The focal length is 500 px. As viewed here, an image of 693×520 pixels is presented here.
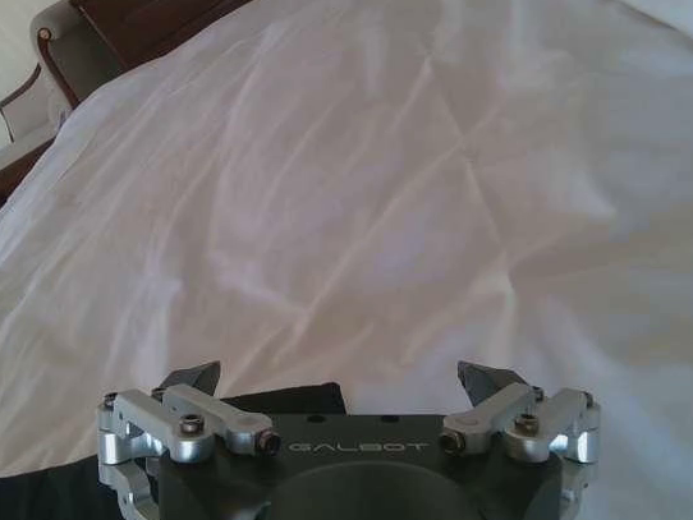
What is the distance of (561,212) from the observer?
28.4cm

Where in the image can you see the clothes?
(287, 397)

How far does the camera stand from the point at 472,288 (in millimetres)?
279

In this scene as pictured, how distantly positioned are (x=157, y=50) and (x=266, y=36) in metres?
2.144

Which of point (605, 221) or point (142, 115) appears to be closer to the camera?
point (605, 221)

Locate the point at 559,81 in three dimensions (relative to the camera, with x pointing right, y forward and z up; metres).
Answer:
(0.151, 0.362, 0.127)

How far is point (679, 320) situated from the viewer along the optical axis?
0.213 m

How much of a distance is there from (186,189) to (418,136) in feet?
0.935

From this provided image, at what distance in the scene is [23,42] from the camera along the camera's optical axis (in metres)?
3.078

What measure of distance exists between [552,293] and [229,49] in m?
0.873

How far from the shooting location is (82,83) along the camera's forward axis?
268.3cm

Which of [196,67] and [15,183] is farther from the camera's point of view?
[15,183]

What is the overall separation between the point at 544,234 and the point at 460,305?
0.200 feet

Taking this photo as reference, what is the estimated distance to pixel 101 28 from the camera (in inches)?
103.64

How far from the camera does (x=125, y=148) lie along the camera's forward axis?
801mm

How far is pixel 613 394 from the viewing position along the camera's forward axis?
0.668 ft

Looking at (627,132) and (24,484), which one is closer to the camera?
(627,132)

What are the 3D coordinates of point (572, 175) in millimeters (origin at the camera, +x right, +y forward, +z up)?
(131, 299, 49)
